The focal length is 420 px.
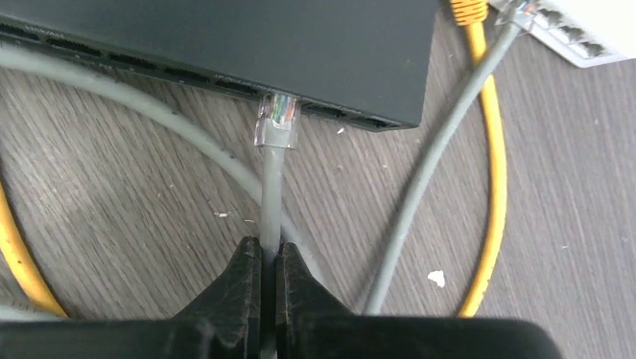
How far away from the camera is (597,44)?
193 millimetres

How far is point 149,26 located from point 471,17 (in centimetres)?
13.0

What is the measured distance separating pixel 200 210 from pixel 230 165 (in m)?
0.02

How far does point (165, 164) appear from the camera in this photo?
0.14m

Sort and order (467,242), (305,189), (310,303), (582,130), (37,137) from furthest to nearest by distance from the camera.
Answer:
(582,130) > (467,242) > (305,189) > (37,137) > (310,303)

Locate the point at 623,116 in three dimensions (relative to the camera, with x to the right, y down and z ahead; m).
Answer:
(0.160, -0.033, 0.235)

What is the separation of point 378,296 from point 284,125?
3.62 inches

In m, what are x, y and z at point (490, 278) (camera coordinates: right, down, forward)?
(0.083, 0.048, 0.207)

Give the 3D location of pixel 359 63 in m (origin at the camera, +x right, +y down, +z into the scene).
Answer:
(0.012, -0.034, 0.124)

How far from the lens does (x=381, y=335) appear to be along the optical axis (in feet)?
0.11

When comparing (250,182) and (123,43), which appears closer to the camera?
(123,43)

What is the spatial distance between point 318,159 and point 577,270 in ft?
0.55

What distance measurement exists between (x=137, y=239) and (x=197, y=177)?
0.03 meters

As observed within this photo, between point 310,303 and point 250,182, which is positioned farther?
point 250,182

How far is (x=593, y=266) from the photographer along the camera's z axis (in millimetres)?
239

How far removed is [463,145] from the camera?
0.19 m

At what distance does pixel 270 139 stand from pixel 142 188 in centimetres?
4.8

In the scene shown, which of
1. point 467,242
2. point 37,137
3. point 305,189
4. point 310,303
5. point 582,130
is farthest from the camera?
point 582,130

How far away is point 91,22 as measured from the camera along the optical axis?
0.09 meters

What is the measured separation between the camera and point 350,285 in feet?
0.57

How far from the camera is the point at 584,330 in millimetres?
243

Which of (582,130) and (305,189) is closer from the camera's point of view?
(305,189)

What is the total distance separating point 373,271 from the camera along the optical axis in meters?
0.18
